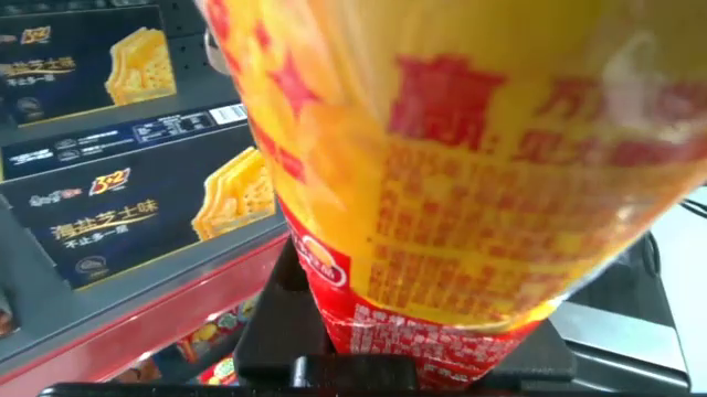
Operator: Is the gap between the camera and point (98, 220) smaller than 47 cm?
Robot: Yes.
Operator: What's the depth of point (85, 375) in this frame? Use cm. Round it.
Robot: 24 cm.
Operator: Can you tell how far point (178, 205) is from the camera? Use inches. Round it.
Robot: 11 in.
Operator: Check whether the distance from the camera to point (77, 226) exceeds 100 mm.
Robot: Yes.
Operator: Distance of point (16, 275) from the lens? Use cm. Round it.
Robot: 25 cm.
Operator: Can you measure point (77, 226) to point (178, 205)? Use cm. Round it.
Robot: 6 cm.
